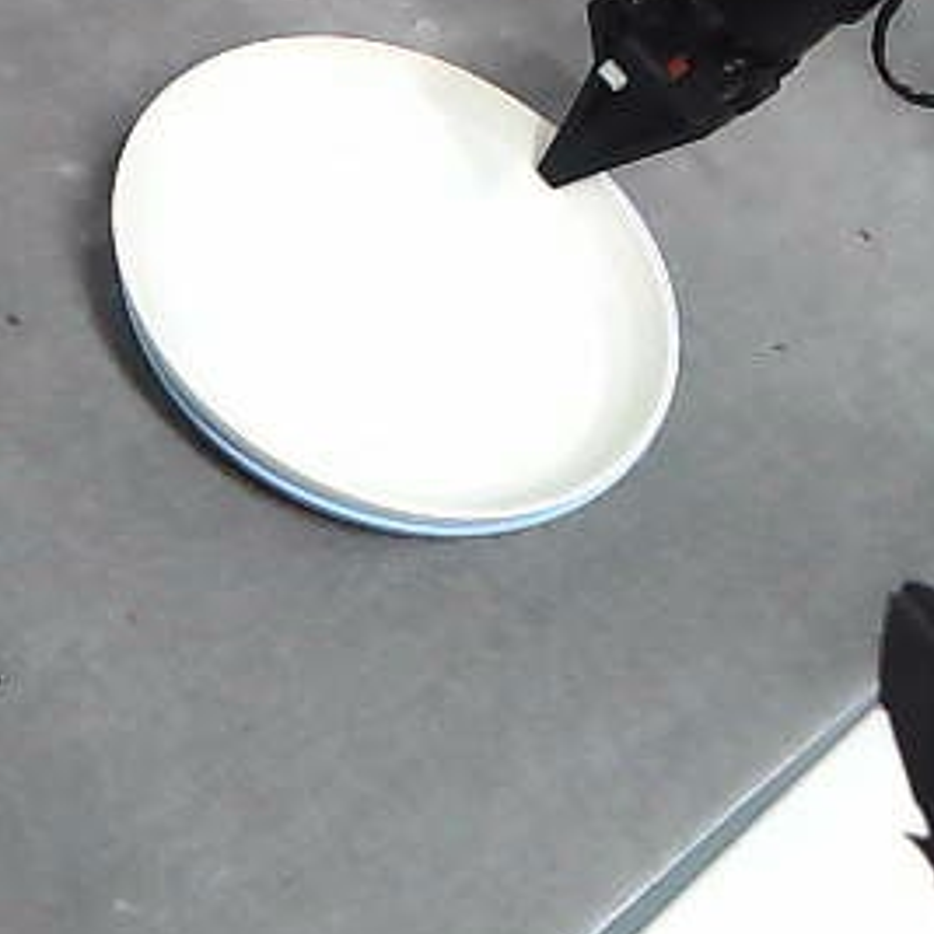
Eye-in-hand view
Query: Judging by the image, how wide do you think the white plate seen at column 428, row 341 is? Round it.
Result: Around 20 cm.
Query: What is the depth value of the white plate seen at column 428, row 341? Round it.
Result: Around 55 cm.
